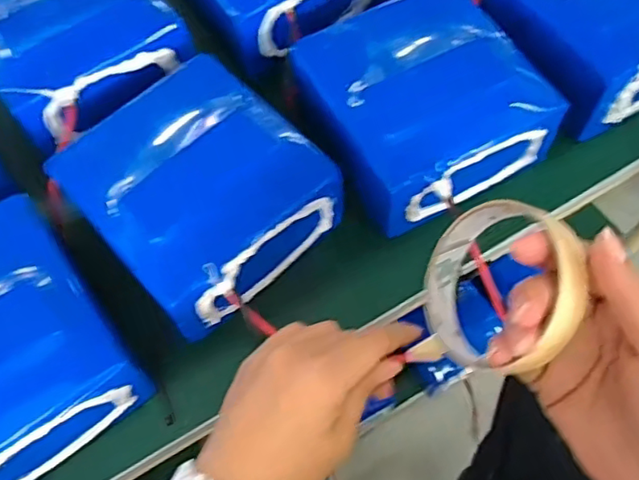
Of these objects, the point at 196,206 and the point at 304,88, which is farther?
the point at 304,88

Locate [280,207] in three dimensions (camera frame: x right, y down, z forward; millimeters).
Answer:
(-26, -21, 391)

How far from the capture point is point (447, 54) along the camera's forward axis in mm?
415

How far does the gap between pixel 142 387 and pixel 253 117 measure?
19.1cm

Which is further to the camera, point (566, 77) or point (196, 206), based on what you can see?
point (566, 77)

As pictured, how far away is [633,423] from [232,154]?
27.2 centimetres

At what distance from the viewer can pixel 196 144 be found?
391mm

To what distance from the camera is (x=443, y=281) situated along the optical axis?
0.321m

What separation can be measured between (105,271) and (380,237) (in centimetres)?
20.1

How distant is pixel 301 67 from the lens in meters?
0.442

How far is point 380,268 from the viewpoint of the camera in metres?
0.454

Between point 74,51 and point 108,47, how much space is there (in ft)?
0.084

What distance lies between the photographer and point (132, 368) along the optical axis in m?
0.391

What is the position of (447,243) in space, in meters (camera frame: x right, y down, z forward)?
(0.068, 0.002, 0.318)

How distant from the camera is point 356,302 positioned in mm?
459

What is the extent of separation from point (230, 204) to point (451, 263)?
0.491 feet

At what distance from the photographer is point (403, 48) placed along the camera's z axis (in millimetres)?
425

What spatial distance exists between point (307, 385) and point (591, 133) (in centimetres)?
31.6

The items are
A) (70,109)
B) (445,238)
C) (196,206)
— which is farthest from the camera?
(70,109)

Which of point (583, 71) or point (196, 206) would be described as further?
point (583, 71)

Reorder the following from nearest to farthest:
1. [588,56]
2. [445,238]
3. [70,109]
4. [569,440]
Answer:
[569,440], [445,238], [70,109], [588,56]

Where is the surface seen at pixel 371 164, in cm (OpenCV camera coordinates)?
(3.8, -5.5, 43.6)

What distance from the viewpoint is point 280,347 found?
0.326m
